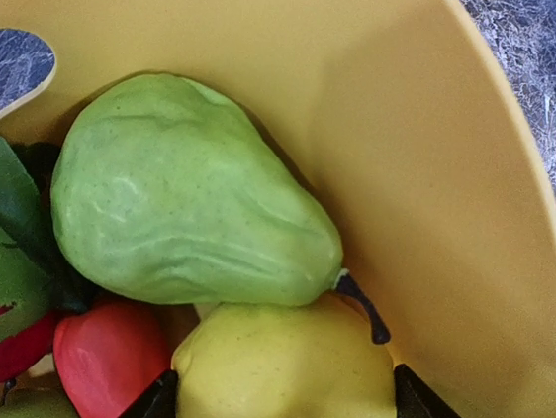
> Tell me the distance between the camera and the yellow lemon seen at (287, 368). Answer in meters. Answer in a sentence.
In camera coordinates, the yellow lemon seen at (287, 368) has a depth of 0.075 m.
> Say the depth of the spot at pixel (77, 236). Answer in meters. Answer in a sentence.
The photo places the spot at pixel (77, 236) at a depth of 0.075 m.
> I'm wondering how far the yellow lemon seen at (287, 368) is from the spot at pixel (156, 204). Answer in meters. Answer in a sentence.
distance from the spot at pixel (156, 204) to the yellow lemon seen at (287, 368) is roughly 0.049 m
> Where along the depth axis is the spot at pixel (342, 370), counting from the camera? Answer in meters. Answer in a sentence.
The spot at pixel (342, 370) has a depth from the camera of 0.078 m.
> Could you check which is nearer to the camera, the spot at pixel (548, 63) or the spot at pixel (16, 147)? Answer in a sentence.
The spot at pixel (548, 63) and the spot at pixel (16, 147) differ in depth, and the closer of them is the spot at pixel (16, 147).
> Not the pixel distance, the real one: how far is the spot at pixel (77, 236) from the spot at pixel (342, 370)? Answer in meters. Answer in a sentence.
The spot at pixel (77, 236) and the spot at pixel (342, 370) sit about 0.075 m from each other.
> Please tell me the depth of the spot at pixel (312, 380) as seen from the camera. Answer in meters. Answer in a sentence.
In camera coordinates, the spot at pixel (312, 380) has a depth of 0.074 m.
> Can you tell if the spot at pixel (156, 204) is more than 0.2 m away from the camera?
Nope
